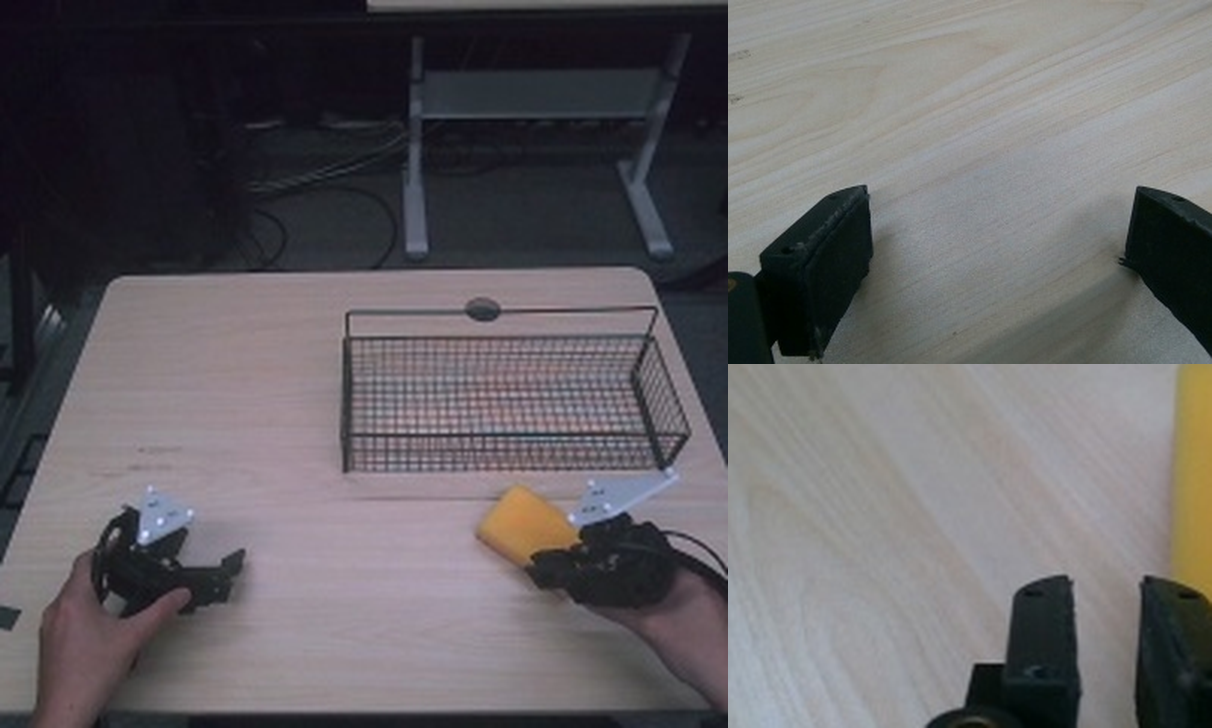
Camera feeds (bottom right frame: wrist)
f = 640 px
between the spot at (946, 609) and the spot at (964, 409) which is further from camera the spot at (964, 409)
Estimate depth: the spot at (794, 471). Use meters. 0.192 m
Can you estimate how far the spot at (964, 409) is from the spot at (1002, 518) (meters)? 0.038 m
